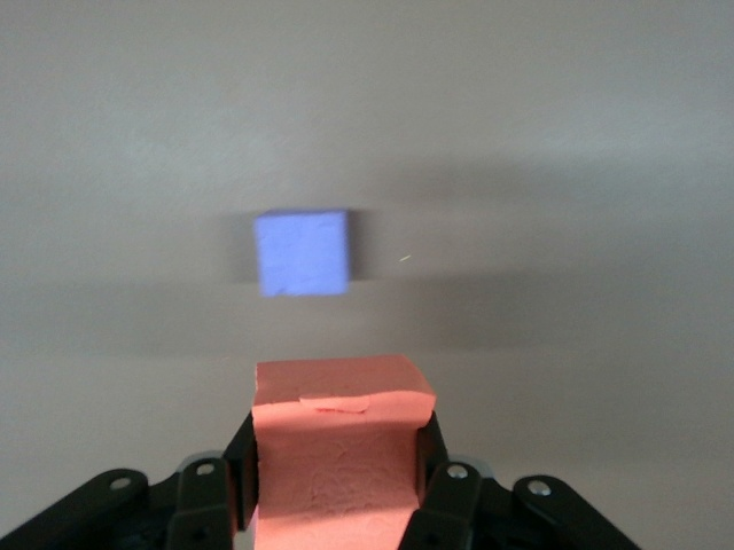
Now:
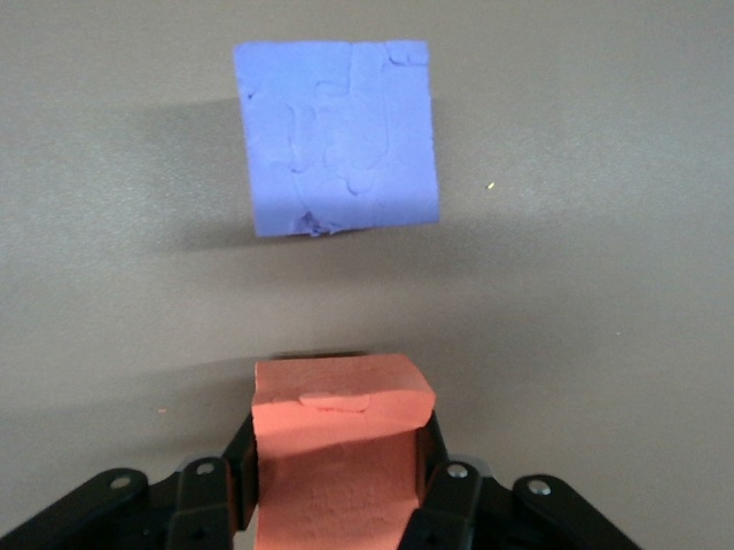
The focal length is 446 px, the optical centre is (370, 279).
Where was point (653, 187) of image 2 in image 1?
[513, 262]
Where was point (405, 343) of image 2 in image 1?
[350, 339]
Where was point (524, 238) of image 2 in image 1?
[424, 288]
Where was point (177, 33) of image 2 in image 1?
[237, 179]
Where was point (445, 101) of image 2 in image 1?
[378, 211]
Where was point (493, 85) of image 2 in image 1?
[408, 202]
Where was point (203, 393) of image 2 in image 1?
[246, 353]
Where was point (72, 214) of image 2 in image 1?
[189, 265]
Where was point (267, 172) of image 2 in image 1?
[267, 270]
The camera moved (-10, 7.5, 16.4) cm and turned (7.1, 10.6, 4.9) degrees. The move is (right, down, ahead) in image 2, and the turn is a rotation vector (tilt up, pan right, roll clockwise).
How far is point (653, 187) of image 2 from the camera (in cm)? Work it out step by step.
Match in image 1: (513, 262)
Lens distortion: small
Without the rotation = (513, 262) rotated by (-7.1, -10.6, -4.9) degrees = (427, 309)
Parallax in x = 427 − 653 = -226 px
Pixels from centre = 427 − 370 = 57 px
Depth = (focal length × move right − pixels from centre × move ahead) ÷ parallax = (446 × (-10) − 57 × 16.4) ÷ (-226) = (-4460 − 934.8) ÷ (-226) = -5394.8 ÷ (-226) = 23.9 cm
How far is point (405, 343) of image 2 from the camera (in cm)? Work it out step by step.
Match in image 1: (350, 339)
Lens distortion: small
Without the rotation = (350, 339) rotated by (-7.1, -10.6, -4.9) degrees = (272, 404)
Parallax in x = 272 − 405 = -133 px
Pixels from centre = 272 − 370 = -98 px
Depth = (focal length × move right − pixels from centre × move ahead) ÷ parallax = (446 × (-10) − (-98) × 16.4) ÷ (-133) = (-4460 − (-1607.2)) ÷ (-133) = -2852.8 ÷ (-133) = 21.4 cm
